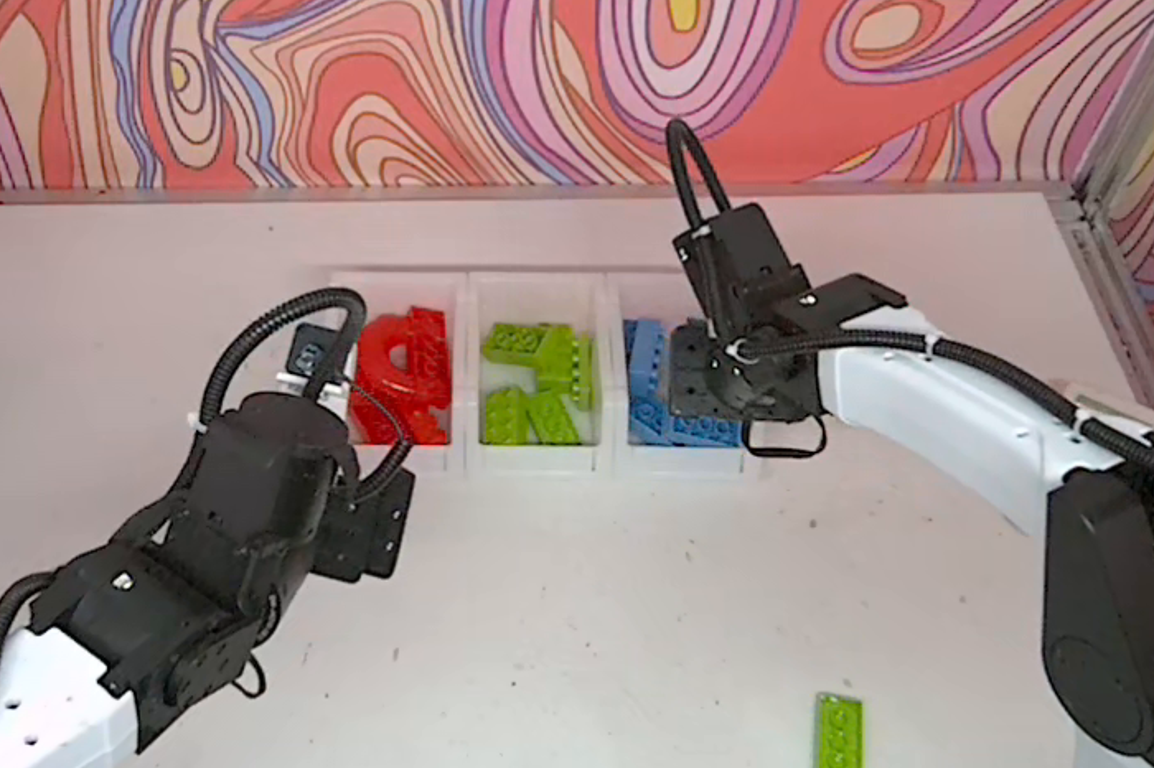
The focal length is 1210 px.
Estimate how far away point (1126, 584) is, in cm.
51.0
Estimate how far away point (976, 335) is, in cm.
113.3
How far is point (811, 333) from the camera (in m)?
0.686
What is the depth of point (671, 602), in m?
0.946
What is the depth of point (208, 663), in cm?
55.0
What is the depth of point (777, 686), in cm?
91.4
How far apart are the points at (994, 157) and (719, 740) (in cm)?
71.7
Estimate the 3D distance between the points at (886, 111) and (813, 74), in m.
0.093
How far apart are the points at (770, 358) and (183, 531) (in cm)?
34.5
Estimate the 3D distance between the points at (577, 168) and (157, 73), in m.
0.436
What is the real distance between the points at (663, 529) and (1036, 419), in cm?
45.4
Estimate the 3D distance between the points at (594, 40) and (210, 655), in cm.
77.4
